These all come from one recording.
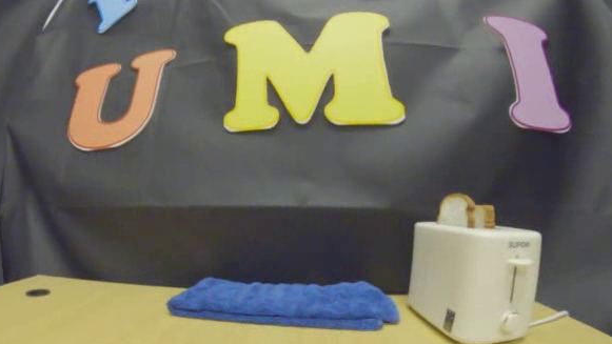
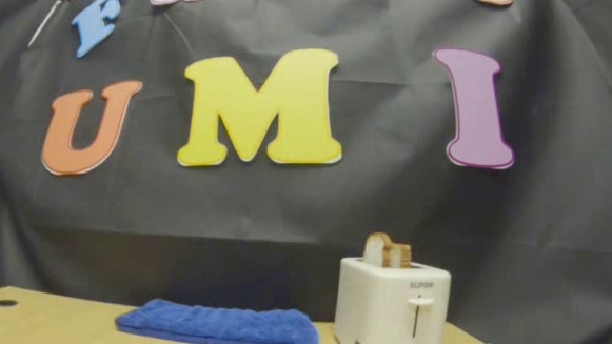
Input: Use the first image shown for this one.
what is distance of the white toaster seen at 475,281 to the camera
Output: 389 mm
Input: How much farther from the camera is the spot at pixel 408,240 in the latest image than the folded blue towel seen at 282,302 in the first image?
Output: 149 mm
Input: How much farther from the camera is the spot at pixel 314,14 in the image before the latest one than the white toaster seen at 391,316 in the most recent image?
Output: 329 mm
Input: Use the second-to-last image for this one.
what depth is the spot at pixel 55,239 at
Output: 720 mm
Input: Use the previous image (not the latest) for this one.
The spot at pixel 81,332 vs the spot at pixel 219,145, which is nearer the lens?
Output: The spot at pixel 81,332
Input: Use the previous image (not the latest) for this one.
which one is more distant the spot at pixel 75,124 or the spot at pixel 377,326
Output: The spot at pixel 75,124
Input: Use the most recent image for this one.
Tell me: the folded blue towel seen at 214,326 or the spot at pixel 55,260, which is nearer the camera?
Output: The folded blue towel seen at 214,326
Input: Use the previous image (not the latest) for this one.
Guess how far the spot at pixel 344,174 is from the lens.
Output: 678 mm
